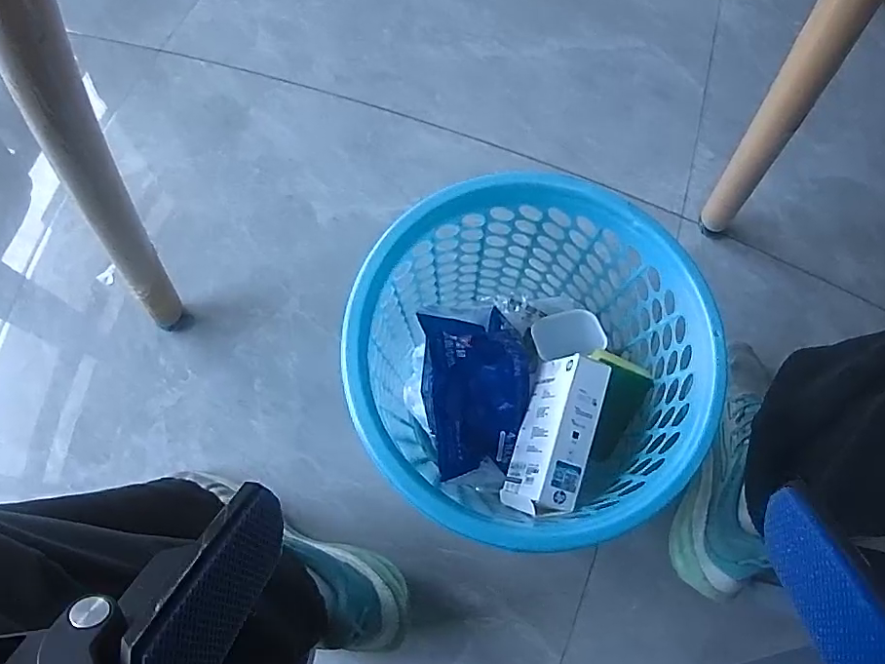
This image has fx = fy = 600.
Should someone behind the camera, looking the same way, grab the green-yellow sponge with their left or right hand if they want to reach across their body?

left

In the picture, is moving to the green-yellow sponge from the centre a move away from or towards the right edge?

towards

